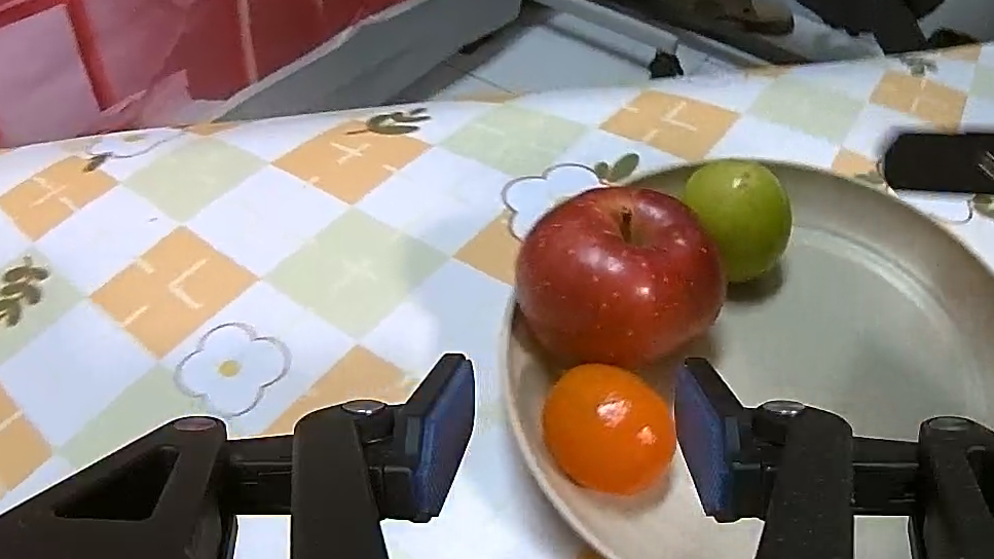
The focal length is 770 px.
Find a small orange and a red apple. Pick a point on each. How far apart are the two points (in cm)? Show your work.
Small orange: at (612, 437), depth ≈ 21.3 cm
Red apple: at (617, 269), depth ≈ 22.9 cm
Gap in the image plane ≈ 4.7 cm
Depth gap = 22.9 - 21.3 = 1.6 cm
Distance = √(gap in the image plane² + depth gap²) = √(4.7² + 1.6²) = 5.0 cm
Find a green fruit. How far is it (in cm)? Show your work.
Position in the image: (737, 199)
Opposite edges: (714, 161), (773, 266)
Span in pixels = √((773 - 714)² + (266 - 161)²) = 120 px
True span ≈ 4.5 cm
Depth = focal length · true span / span in pixels = 770 · 4.5 / 120 = 28.9 cm
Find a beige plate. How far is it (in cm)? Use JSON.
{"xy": [880, 321], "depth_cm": 28.2}
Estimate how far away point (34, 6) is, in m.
0.580
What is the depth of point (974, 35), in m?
1.283
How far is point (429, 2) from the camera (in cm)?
110.1
